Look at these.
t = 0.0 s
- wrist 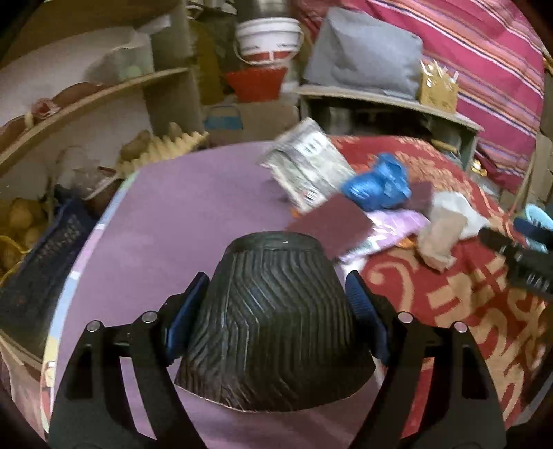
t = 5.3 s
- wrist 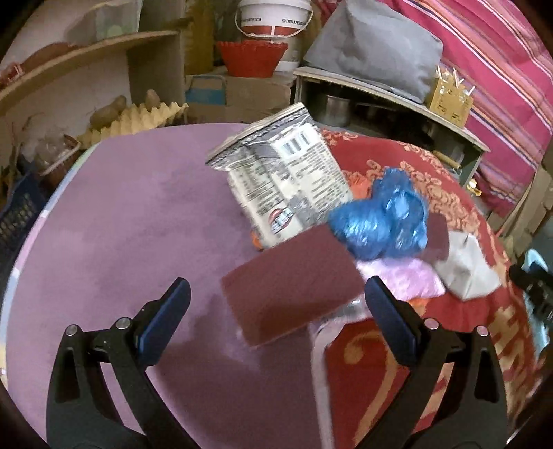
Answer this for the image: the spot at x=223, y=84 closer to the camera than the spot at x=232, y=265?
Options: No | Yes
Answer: No
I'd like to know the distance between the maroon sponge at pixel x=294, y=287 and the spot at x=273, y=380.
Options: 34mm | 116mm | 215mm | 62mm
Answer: 62mm
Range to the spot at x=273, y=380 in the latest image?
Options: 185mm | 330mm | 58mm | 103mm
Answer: 103mm
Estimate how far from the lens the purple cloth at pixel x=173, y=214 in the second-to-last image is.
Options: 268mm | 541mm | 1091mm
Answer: 268mm
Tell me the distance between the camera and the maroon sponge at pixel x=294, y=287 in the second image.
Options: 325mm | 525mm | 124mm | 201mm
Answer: 124mm
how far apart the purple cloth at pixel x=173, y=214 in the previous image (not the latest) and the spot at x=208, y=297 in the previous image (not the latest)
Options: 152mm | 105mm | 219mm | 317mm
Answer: 219mm
